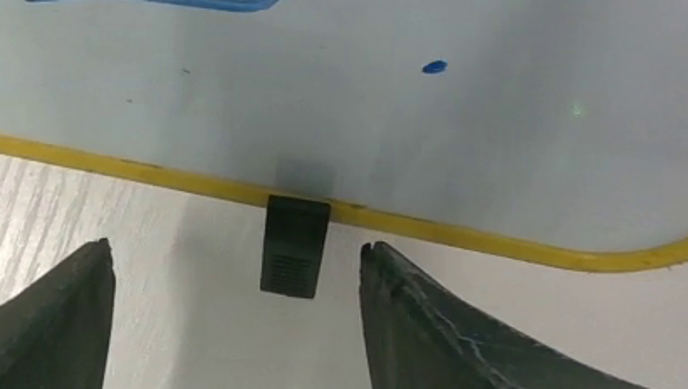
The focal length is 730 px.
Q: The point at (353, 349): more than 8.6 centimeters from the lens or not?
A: yes
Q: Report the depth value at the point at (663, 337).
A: 19.2 centimeters
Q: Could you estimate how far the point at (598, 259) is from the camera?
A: 15.8 centimeters
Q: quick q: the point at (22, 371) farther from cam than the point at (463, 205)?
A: no
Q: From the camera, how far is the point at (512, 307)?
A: 18.8 centimeters
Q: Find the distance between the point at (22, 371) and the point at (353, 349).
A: 10.8 centimeters
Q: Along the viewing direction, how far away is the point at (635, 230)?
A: 15.1 centimeters
